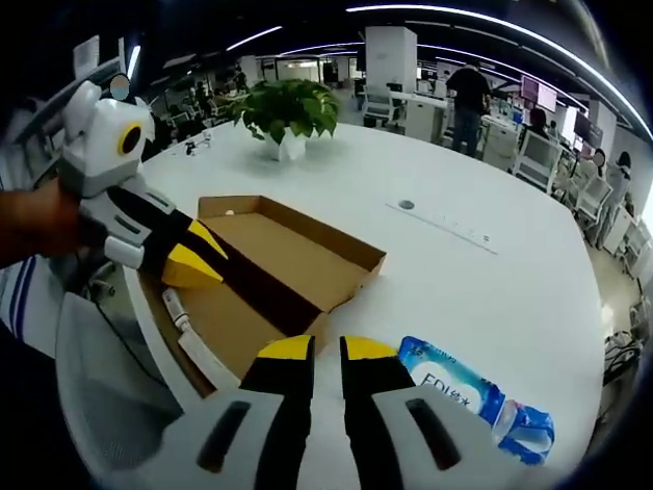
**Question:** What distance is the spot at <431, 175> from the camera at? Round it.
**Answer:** About 62 cm from the camera.

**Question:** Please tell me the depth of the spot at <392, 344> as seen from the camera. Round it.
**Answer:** Close to 27 cm.

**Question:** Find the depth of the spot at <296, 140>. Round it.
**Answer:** It's about 69 cm away.

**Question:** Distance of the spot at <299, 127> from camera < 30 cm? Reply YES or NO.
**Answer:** NO

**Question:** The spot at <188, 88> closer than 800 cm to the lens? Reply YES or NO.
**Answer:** YES

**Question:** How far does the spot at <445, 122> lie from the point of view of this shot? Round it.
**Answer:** 249 cm.

